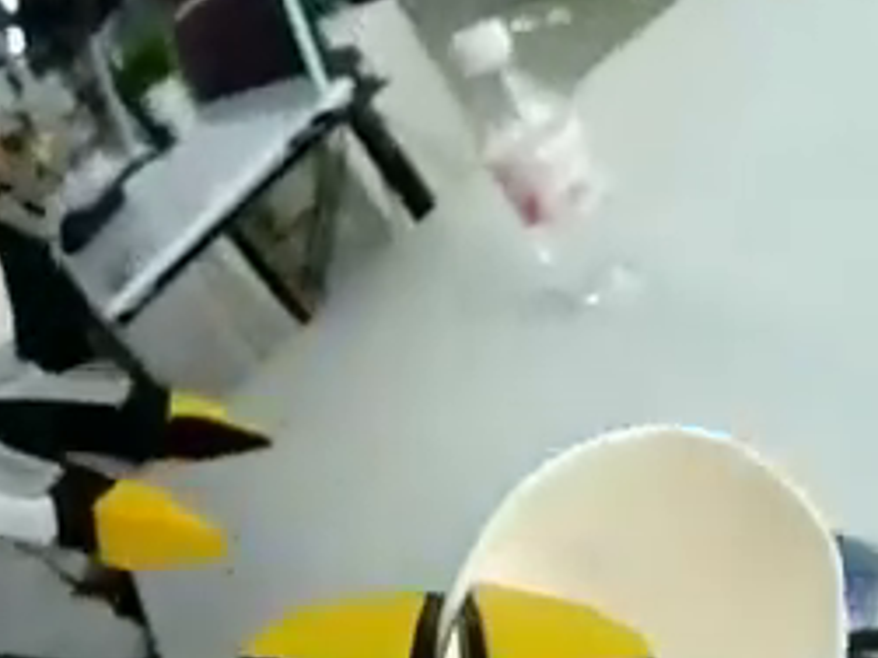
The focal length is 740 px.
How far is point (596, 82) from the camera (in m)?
0.730
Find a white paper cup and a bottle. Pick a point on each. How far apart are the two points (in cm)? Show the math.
White paper cup: at (669, 530), depth: about 11.7 cm
Bottle: at (529, 131), depth: about 38.9 cm
Offset across the image: about 10.7 cm
Depth offset = 38.9 - 11.7 = 27.2 cm
Straight-line distance = sqrt(offset across the image^2 + depth offset^2) = sqrt(10.7^2 + 27.2^2) = 29.2 cm
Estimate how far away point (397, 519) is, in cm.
37.6
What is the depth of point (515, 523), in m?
0.112
